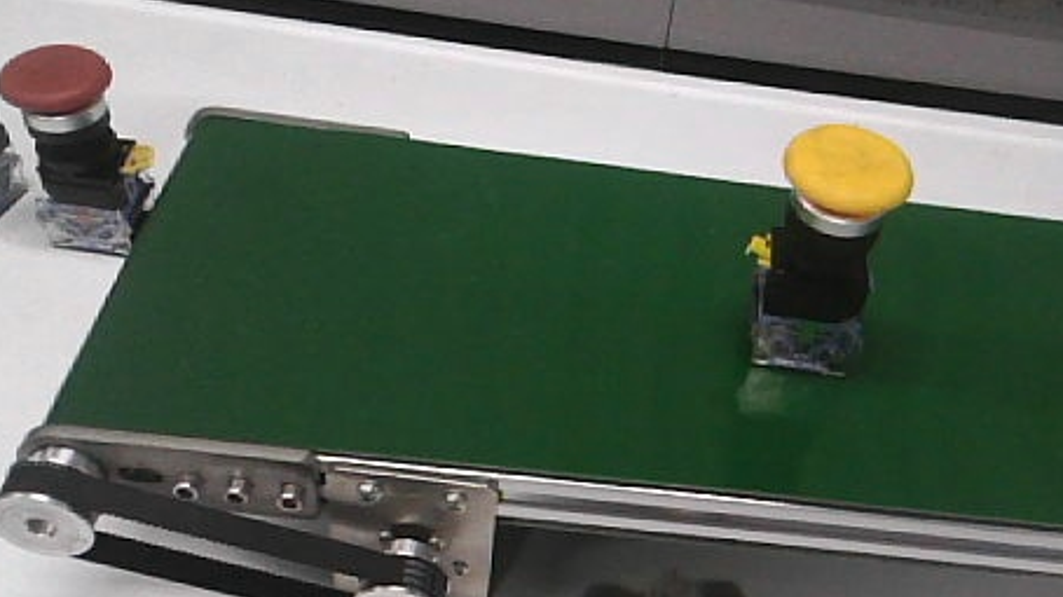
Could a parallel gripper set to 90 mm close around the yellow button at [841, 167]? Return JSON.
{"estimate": true}
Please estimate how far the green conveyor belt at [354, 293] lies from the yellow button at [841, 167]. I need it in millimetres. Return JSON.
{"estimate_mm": 160}
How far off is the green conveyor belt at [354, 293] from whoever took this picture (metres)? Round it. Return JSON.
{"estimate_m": 0.37}
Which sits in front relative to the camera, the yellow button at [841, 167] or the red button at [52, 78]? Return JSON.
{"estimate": "yellow button"}
